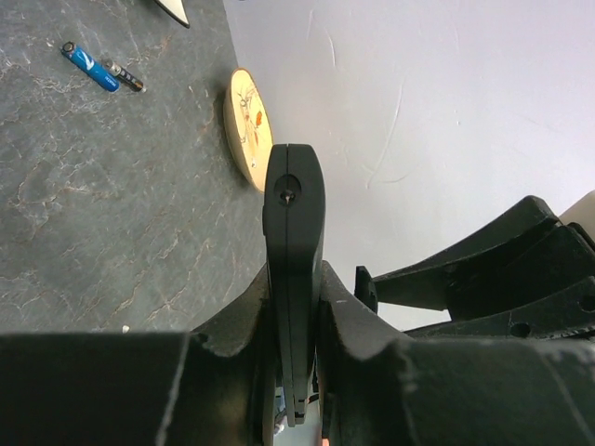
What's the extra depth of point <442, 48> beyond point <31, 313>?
17.2 in
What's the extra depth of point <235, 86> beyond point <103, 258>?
11.3 in
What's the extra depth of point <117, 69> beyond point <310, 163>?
7.6 in
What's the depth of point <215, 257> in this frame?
16.5 in
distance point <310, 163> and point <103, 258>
8.5 in
